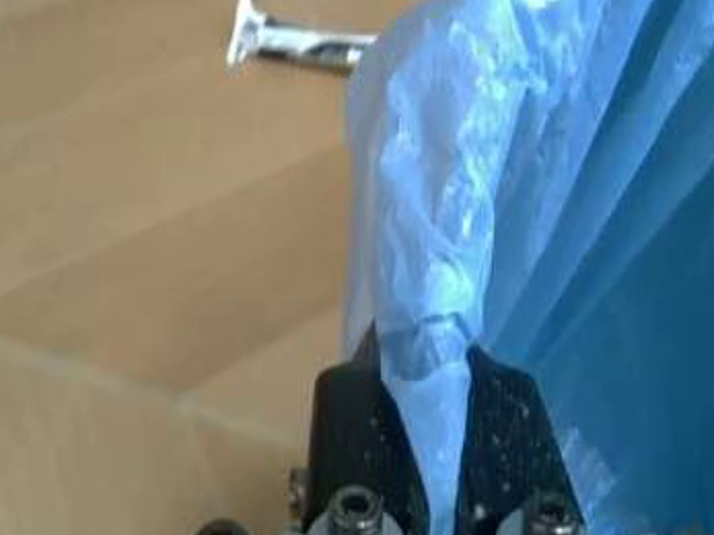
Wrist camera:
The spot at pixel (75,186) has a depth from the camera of 0.594 m.
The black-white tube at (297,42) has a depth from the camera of 0.703 m.
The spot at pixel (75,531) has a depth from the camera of 0.440 m.
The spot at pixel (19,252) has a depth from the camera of 0.552 m.
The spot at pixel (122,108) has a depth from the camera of 0.652 m.
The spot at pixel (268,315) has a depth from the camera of 0.552 m.
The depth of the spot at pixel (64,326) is 0.521 m.
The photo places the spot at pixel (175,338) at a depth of 0.528 m.
